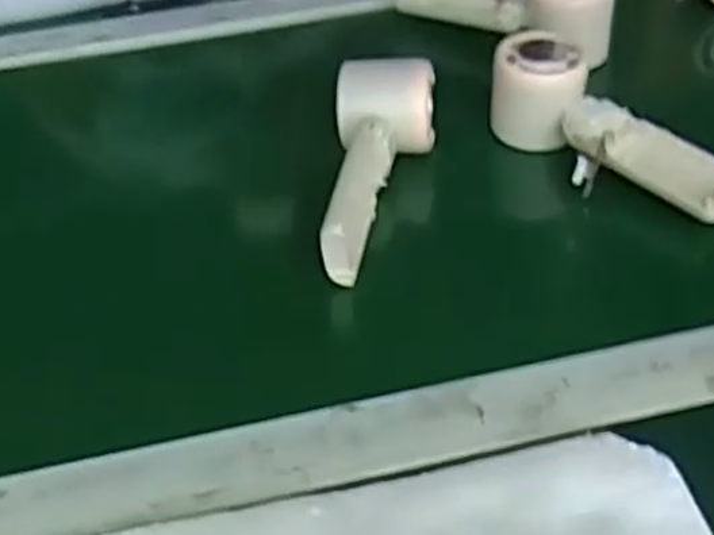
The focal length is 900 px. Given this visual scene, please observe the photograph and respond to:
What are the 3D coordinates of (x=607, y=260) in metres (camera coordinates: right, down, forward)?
(0.144, -0.004, 0.516)

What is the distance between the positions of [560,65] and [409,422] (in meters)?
0.24

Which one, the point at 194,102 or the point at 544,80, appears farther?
the point at 194,102

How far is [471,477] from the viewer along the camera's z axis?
1.207 feet

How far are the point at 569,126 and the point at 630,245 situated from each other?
0.08 m

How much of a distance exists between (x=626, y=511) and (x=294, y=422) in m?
0.15

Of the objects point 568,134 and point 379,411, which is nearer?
point 379,411

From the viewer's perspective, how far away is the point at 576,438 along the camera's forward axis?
37.6 centimetres

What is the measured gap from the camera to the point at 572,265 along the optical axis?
20.74 inches

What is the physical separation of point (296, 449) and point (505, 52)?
0.907 ft

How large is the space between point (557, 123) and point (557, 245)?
72mm

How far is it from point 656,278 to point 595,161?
0.247 feet

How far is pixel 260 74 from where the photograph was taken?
752 mm

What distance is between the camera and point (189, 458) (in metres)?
0.40

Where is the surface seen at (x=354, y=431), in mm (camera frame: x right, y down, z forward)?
(-1, 74, 406)

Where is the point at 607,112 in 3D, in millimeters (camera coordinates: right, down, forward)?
(149, -92, 534)

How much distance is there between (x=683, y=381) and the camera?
16.19 inches

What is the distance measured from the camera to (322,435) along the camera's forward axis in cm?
40.4

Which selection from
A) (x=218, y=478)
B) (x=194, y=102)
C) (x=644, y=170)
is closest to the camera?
(x=218, y=478)

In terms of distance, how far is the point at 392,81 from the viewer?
53.5 centimetres

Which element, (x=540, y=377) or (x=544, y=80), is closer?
(x=540, y=377)

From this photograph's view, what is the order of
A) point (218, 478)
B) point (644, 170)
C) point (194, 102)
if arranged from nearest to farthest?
point (218, 478) < point (644, 170) < point (194, 102)

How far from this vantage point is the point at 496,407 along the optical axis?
0.41 metres
